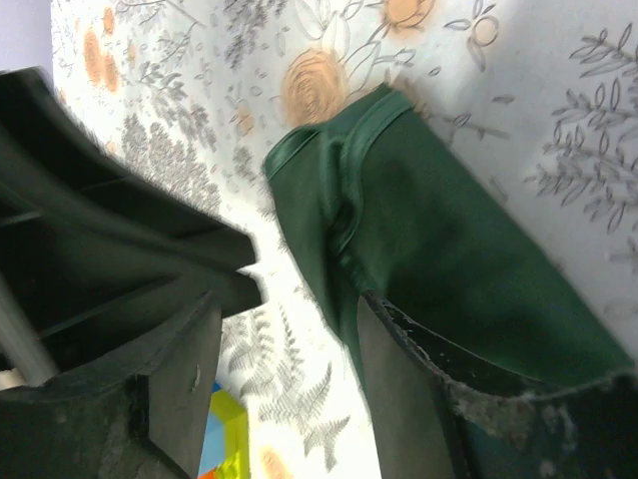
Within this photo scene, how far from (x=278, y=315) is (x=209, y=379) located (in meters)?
0.123

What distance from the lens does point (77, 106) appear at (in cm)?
42.4

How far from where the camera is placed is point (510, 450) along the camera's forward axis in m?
0.050

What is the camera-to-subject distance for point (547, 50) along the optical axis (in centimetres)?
12.0

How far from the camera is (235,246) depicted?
195mm

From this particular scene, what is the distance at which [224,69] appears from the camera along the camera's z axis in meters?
0.227

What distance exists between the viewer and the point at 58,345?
0.142 meters

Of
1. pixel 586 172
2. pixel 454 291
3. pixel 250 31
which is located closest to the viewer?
pixel 586 172

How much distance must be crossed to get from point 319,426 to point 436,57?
190mm

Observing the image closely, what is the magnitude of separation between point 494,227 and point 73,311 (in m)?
0.140

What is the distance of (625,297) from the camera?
0.391 ft

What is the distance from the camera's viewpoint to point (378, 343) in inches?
4.22

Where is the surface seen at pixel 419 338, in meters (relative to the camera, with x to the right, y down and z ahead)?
(0.022, 0.022, 0.098)

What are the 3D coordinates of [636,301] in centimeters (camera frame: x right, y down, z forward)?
(8.3, 1.6, 11.8)

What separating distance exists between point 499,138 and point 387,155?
35 millimetres

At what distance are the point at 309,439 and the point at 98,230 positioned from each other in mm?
174

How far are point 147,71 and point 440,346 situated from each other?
0.281 meters

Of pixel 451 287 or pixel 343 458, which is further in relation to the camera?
pixel 343 458

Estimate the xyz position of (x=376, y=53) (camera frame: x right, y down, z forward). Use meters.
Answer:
(0.020, -0.067, 0.158)

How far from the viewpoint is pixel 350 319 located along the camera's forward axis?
171 millimetres

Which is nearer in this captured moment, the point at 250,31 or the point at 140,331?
the point at 140,331

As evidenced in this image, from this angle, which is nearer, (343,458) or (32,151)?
(32,151)

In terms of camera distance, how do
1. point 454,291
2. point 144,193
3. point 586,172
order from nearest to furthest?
point 586,172
point 454,291
point 144,193
